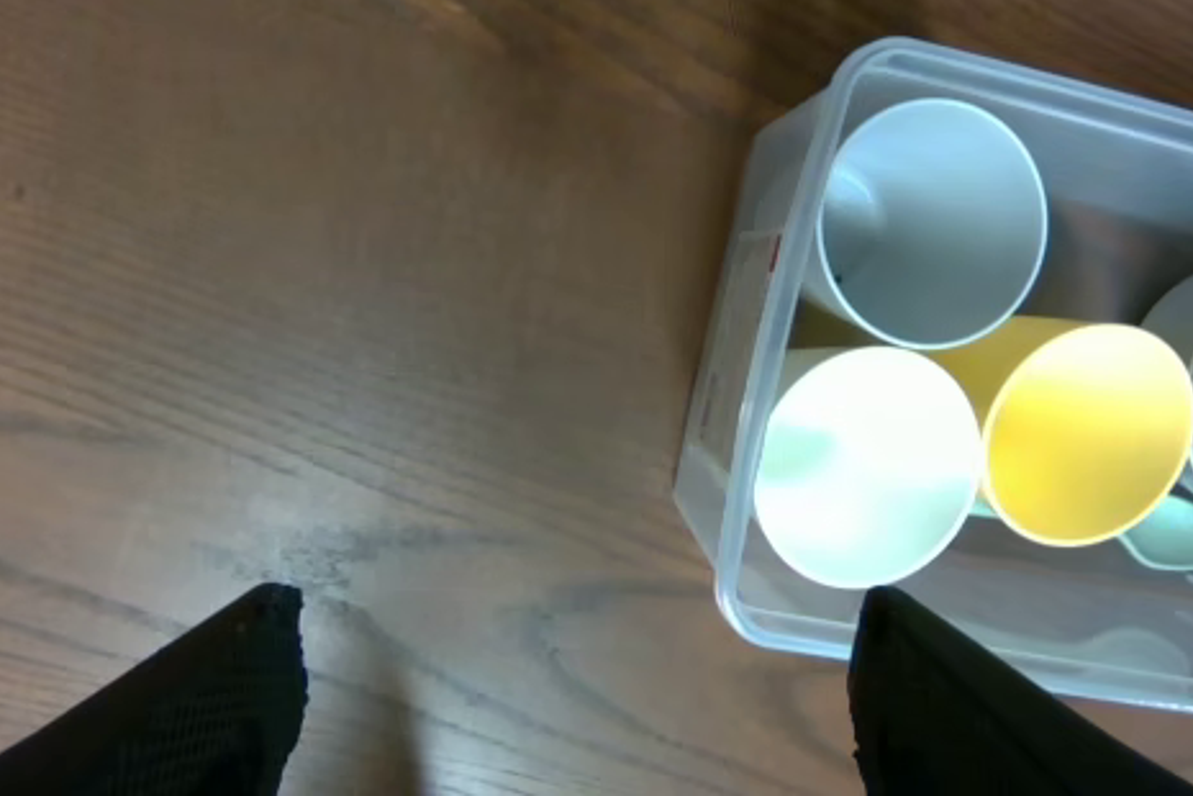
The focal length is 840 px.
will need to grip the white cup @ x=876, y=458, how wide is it 6.9 centimetres
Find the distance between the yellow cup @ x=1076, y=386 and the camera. 28.1 centimetres
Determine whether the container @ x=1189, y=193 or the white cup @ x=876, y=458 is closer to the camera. the white cup
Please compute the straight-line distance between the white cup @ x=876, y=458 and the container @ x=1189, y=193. 17.1 centimetres
